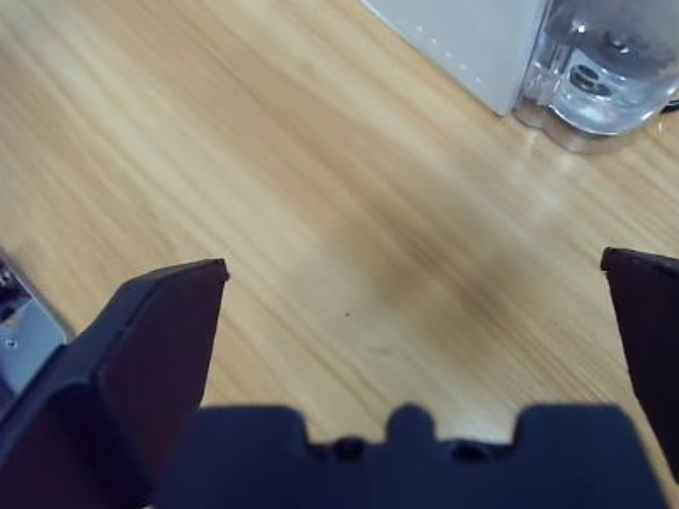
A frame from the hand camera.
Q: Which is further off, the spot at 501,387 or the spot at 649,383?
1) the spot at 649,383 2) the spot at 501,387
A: 2
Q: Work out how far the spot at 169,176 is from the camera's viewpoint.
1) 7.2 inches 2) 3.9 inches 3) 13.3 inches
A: 3
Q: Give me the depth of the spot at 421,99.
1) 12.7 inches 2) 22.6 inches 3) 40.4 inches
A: 1
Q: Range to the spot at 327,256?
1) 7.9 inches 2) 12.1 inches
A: 2
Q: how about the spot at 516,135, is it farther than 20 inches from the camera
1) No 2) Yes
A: 1
